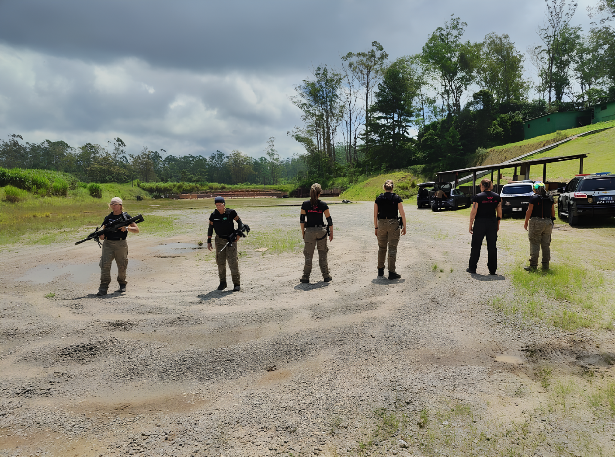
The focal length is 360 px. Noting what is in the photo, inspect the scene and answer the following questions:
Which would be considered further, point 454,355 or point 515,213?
point 515,213

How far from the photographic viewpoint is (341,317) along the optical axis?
566 centimetres

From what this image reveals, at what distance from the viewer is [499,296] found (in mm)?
6262

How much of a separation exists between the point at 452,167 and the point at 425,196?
1081 inches

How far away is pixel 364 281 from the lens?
7660 mm

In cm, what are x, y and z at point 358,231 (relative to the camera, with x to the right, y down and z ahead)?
(222, 12, 1550)

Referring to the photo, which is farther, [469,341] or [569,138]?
[569,138]

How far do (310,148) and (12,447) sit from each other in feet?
229

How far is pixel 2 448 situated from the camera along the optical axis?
3.05 metres

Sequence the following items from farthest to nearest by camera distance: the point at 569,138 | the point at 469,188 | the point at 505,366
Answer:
the point at 569,138, the point at 469,188, the point at 505,366

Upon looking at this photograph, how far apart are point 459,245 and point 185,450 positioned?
10.3 metres

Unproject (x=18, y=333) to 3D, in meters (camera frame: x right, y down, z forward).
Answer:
(-4.29, 1.56, 5.30)

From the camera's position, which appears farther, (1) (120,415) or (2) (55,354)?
(2) (55,354)

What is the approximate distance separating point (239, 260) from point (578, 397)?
8.65m

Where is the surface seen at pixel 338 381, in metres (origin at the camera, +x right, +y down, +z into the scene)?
(0.34, 1.66, 3.88)

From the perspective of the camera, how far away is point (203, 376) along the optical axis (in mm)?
4078

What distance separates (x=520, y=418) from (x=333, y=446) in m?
1.69

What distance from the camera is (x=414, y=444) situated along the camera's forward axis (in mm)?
2918

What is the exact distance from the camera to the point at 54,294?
737 centimetres

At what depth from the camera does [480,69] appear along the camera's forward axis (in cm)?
6569

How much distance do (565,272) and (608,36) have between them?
7436 cm

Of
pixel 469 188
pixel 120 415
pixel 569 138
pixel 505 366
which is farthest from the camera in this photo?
pixel 569 138

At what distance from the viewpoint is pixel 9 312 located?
625 cm
